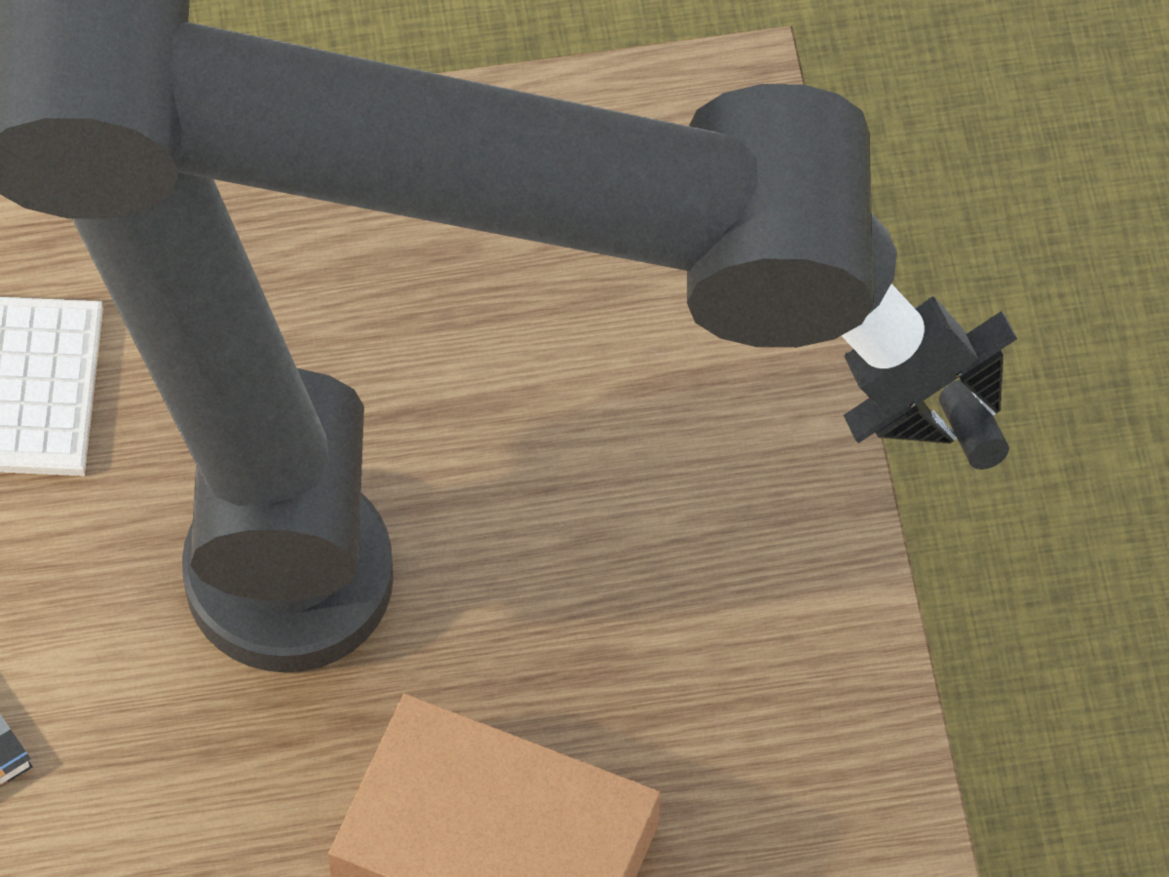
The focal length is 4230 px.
(1) I need to know which of the cylinder seen at (973, 427) and pixel (1082, 737) is farther from the camera.
Solution: pixel (1082, 737)
(2) Check whether pixel (360, 523) lies at a greater depth than pixel (195, 37). Answer yes or no.
Solution: Yes
(3) Nearer to camera: pixel (760, 689), or pixel (110, 173)?
Solution: pixel (110, 173)
